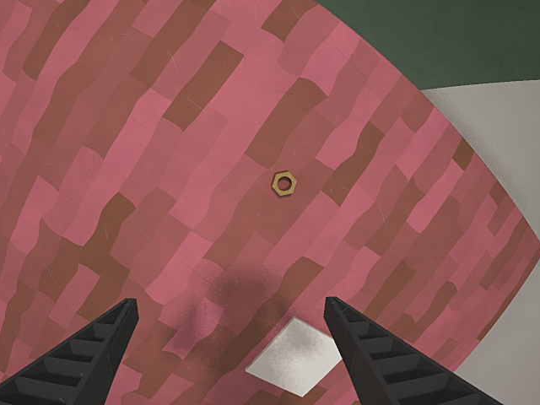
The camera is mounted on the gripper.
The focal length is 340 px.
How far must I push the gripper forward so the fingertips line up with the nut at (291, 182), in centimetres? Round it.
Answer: About 18 centimetres, forward only.
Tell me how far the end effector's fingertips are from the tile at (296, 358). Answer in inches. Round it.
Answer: Estimated at 11 inches.
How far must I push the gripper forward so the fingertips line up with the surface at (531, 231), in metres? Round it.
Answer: Something like 0.20 metres.
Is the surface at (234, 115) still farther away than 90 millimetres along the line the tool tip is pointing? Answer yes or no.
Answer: yes
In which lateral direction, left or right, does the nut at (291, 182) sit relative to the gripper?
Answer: right
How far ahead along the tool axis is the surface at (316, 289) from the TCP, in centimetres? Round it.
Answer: 19 centimetres ahead.
